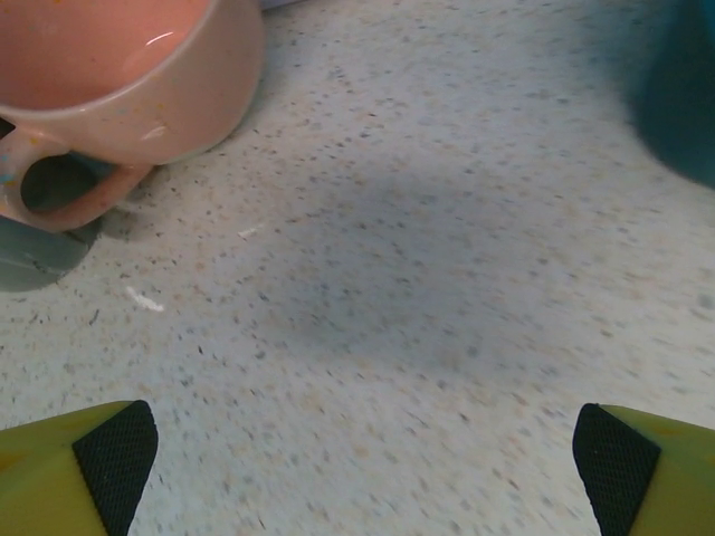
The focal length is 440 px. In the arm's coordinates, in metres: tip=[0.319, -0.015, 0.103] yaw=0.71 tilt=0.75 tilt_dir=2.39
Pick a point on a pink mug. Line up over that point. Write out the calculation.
Pink mug: at (135, 84)
Spot straight below the gripper: (386, 408)
Offset right in the image ≈ -0.077 m
Offset up in the image ≈ 0.103 m
Image right, in the arm's axes = (cos(yaw), sin(yaw)) = (cos(0.71), sin(0.71)) = (0.758, 0.652)
Image up, in the arm's axes = (-sin(yaw), cos(yaw)) = (-0.652, 0.758)
Move = offset right × image right + offset up × image up = -0.077 × (0.758, 0.652) + 0.103 × (-0.652, 0.758) = (-0.126, 0.028) m
Goal = tip + move = (0.319, -0.015) + (-0.126, 0.028) = (0.193, 0.013) m
Length of the move = √((-0.126)² + 0.028²) = 0.129 m
Already lined up (within 0.02 m)? 0.129 ≥ 0.02, so no
